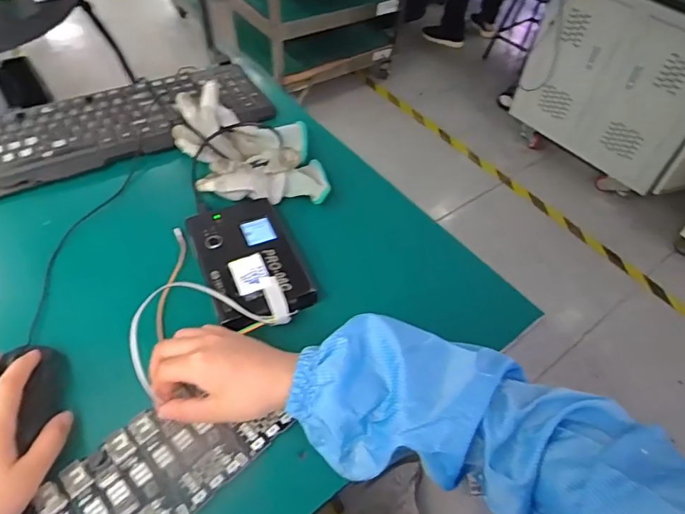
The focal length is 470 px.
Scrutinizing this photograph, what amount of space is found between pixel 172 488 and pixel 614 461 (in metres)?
0.331

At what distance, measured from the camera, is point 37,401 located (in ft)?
1.326

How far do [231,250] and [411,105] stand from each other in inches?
70.46

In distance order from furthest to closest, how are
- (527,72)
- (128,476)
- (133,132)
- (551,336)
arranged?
(527,72) > (551,336) > (133,132) > (128,476)

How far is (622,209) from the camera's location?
1.891m

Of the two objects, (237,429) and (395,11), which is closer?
(237,429)

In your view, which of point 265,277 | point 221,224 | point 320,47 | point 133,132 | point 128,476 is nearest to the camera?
point 128,476

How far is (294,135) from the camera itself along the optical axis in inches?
25.06

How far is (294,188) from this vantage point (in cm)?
59.0

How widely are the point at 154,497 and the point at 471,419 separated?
256 millimetres

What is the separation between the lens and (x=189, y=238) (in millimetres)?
541

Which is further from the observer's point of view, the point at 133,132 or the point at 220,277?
the point at 133,132

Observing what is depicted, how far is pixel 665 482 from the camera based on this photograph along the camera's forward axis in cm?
28.6

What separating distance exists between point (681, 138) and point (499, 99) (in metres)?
0.881

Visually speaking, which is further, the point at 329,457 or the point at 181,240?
the point at 181,240

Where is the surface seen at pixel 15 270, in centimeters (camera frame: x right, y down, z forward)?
(-34.6, 1.4, 51.7)

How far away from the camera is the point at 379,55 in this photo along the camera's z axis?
2093mm

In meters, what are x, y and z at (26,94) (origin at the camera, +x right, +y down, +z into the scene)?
(-1.015, -0.523, 1.569)

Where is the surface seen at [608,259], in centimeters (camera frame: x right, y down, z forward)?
(95.7, 0.8, 165.2)

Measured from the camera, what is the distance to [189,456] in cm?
39.7

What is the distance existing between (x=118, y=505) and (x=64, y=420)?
0.285 ft

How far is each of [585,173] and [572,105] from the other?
33.4 cm

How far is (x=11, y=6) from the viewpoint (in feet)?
1.680
